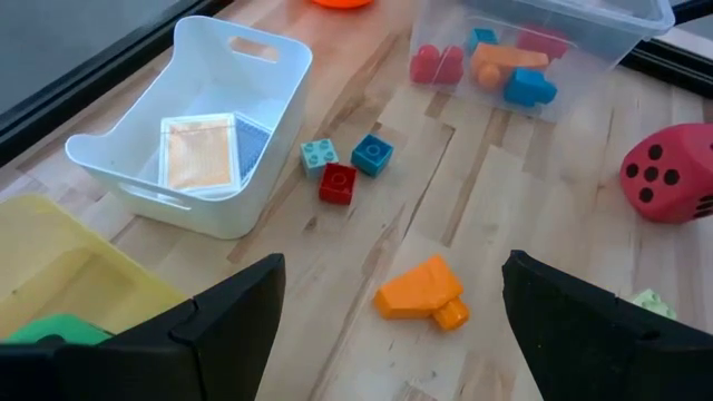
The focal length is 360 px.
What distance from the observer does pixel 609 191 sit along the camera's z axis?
0.415m

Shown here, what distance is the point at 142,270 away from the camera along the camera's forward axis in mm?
248

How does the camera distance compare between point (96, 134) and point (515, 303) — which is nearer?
point (515, 303)

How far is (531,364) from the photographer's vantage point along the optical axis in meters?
0.090

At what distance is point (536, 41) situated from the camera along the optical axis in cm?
36.8

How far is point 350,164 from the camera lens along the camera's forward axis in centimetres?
38.5

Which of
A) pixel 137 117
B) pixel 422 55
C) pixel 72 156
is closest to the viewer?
pixel 72 156

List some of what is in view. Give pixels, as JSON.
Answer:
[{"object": "white tray", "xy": [206, 191]}]

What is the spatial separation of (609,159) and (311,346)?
1.365 feet

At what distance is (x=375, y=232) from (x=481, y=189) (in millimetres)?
131

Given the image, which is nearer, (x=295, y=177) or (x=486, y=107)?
(x=295, y=177)

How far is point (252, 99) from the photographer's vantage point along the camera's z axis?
0.406 meters

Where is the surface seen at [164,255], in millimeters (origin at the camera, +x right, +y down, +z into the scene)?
(-168, 44, 308)

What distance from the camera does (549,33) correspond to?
1.168 feet

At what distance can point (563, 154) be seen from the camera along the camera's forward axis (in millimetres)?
435

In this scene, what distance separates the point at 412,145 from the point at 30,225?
1.138 ft

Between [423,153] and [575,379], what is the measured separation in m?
0.347

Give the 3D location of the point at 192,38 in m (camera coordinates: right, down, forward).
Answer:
(-0.168, -0.166, 0.359)
